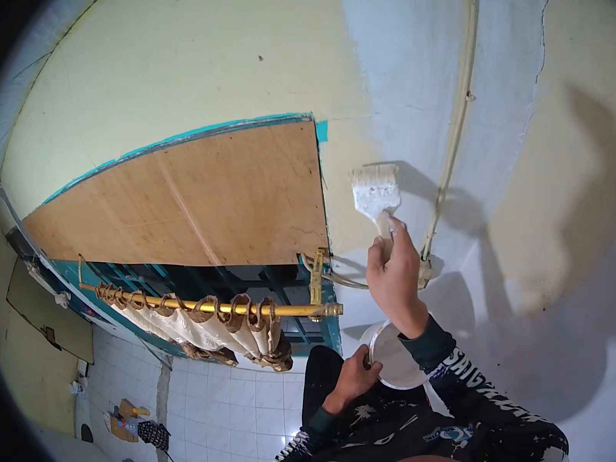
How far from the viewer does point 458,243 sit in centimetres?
54.4

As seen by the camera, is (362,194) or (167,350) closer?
(362,194)

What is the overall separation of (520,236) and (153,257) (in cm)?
101.8

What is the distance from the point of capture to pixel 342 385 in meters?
0.40

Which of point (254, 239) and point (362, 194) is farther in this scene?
point (254, 239)

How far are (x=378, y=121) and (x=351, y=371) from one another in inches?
18.42

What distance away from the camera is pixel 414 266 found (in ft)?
0.98

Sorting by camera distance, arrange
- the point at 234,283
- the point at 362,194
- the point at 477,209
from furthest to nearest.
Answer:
the point at 234,283
the point at 477,209
the point at 362,194

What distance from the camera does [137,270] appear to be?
94.7 cm

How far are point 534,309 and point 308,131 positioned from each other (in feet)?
1.83

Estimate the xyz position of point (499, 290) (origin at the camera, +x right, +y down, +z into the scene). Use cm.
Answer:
(46.3, 14.8, 42.4)

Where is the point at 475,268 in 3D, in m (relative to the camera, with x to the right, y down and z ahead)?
(0.470, 0.108, 0.544)

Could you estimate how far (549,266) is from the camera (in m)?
0.26

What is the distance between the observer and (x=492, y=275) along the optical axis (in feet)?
1.51

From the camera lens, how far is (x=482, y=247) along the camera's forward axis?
0.51 meters

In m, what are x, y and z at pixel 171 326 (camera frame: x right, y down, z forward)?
(-0.500, 0.335, 0.697)

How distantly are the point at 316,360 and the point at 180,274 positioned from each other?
76.1cm

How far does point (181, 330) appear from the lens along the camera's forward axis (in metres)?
0.70

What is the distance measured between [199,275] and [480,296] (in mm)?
1091

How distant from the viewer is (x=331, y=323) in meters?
0.99

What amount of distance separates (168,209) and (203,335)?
1.681 feet

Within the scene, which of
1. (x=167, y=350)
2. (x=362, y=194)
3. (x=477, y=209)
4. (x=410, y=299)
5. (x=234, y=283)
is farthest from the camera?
(x=167, y=350)

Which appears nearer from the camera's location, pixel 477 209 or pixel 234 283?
pixel 477 209
